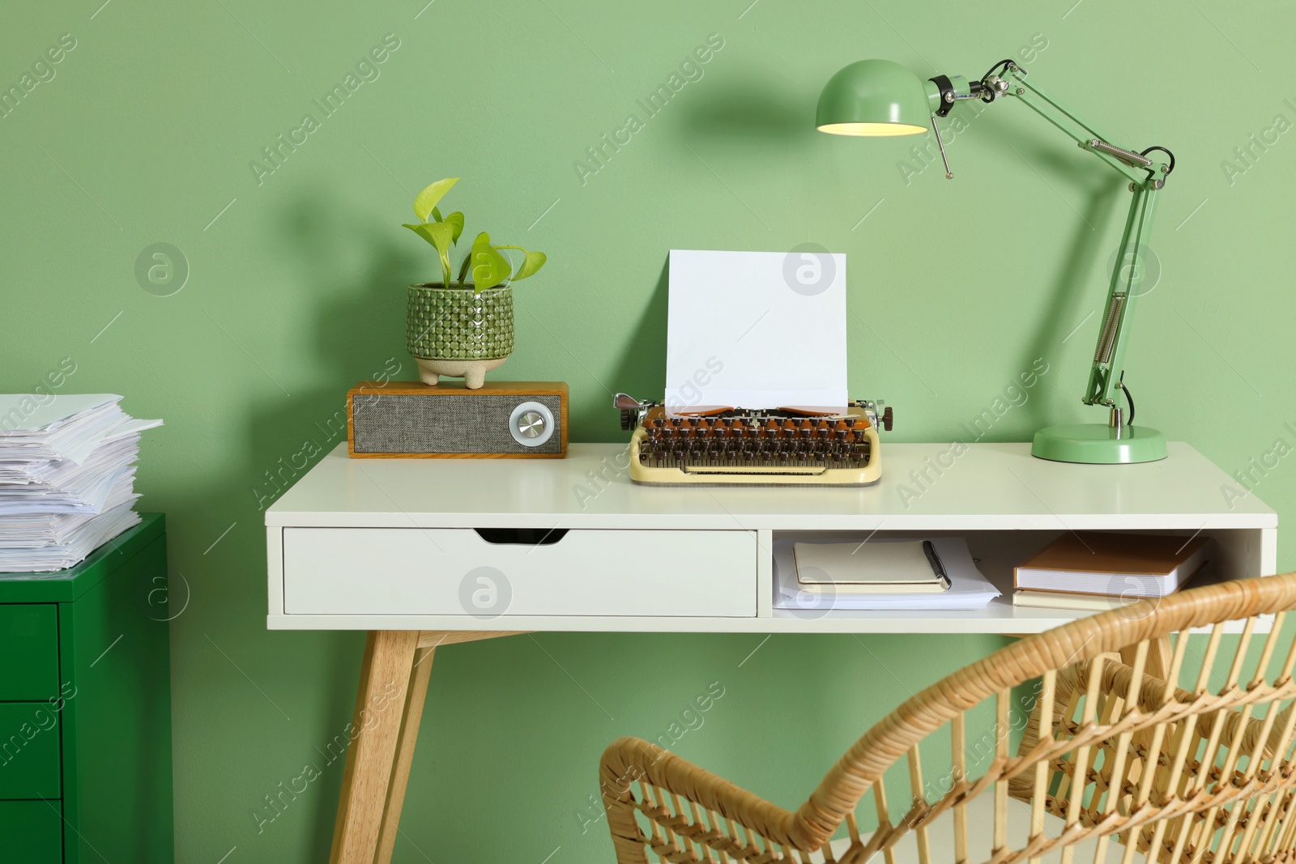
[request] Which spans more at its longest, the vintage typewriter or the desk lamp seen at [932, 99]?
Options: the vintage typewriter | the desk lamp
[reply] the desk lamp
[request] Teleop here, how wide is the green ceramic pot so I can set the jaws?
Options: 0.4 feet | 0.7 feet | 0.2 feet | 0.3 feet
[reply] 0.4 feet
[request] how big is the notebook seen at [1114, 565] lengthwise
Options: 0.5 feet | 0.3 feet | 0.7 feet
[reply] 0.7 feet
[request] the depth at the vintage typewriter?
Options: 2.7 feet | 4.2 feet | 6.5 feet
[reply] 6.5 feet
